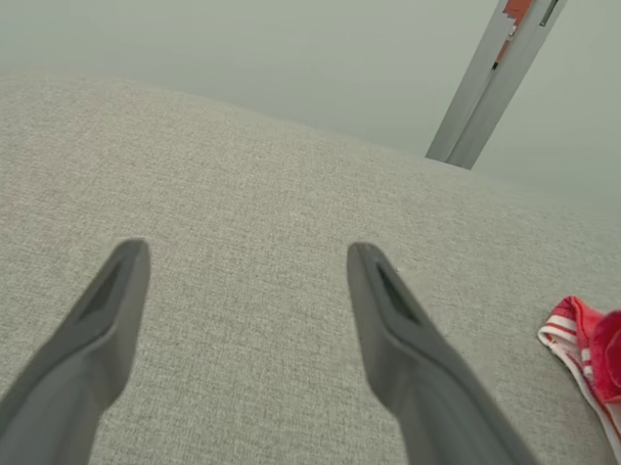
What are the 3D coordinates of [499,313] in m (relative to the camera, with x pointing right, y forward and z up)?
(0.105, 0.297, -0.045)

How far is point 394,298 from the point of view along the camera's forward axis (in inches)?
3.64

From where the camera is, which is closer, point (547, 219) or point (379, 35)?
point (547, 219)

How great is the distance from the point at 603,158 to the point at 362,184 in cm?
57.1

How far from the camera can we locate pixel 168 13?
695 mm

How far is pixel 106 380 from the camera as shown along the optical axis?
0.247 ft

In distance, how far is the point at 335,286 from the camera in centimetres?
27.4

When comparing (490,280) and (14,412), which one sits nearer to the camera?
(14,412)

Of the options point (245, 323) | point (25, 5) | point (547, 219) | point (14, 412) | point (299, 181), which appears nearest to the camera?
point (14, 412)

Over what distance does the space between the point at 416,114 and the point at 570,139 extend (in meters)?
0.222

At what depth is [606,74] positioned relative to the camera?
724mm

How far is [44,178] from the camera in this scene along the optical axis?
0.917 ft

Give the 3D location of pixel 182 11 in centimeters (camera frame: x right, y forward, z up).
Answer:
(-18.2, 69.3, 32.1)

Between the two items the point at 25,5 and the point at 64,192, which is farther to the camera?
the point at 25,5

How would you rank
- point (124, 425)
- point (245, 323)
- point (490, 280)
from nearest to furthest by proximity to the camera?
point (124, 425) → point (245, 323) → point (490, 280)

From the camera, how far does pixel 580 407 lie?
0.844 feet

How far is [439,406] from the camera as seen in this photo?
7.1 centimetres

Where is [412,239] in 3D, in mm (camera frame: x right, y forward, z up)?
(65, 333, -4)

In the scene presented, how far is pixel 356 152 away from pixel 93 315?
376 millimetres

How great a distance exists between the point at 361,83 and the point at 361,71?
0.059 feet

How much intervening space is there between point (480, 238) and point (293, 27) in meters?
0.472

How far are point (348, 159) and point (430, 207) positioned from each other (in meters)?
0.079

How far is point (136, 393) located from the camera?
0.191 m
